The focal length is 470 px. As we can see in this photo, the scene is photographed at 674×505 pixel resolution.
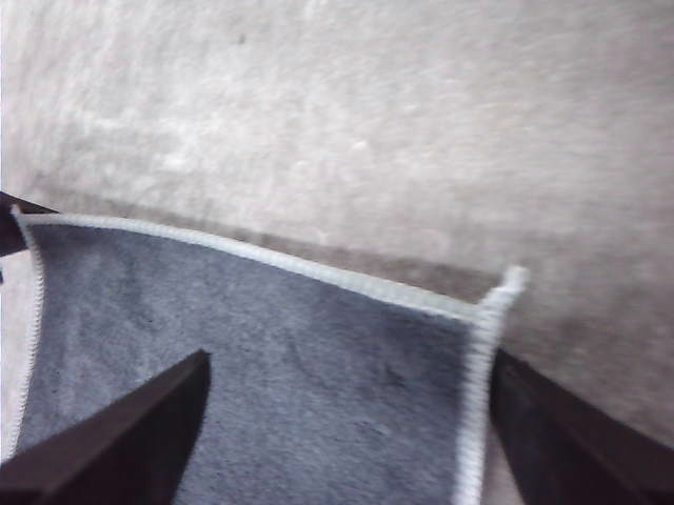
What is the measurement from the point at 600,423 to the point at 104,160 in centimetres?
26.2

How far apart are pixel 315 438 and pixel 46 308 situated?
200 mm

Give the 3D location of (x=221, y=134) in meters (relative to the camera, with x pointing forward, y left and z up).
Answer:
(0.208, 0.054, 0.051)

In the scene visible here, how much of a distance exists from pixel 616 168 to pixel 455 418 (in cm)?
7.8

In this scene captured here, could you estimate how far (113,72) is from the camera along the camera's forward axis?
270mm

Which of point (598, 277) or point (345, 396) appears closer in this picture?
point (598, 277)

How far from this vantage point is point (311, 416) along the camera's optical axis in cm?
16.1

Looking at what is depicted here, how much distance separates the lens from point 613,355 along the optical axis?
0.115 meters

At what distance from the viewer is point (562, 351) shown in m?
0.121

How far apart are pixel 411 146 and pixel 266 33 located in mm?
92

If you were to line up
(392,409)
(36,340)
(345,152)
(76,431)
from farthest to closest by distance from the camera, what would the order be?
(36,340) > (345,152) > (392,409) > (76,431)

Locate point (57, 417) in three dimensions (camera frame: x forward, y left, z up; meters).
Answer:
(0.250, 0.151, -0.087)

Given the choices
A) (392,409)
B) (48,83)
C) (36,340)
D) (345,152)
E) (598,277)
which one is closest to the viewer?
(598,277)

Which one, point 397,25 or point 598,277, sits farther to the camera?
point 397,25

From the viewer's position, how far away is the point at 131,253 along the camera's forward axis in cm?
23.4

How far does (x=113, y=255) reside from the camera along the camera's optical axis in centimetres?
24.3

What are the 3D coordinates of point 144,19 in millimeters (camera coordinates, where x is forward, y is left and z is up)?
(258, 109, 125)

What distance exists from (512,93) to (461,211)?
37 mm

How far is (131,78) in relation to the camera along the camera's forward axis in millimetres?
258

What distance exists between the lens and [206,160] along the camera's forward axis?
0.694 ft

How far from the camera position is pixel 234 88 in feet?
0.682

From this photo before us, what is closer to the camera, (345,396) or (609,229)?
(609,229)

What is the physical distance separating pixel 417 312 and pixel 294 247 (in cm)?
6.0
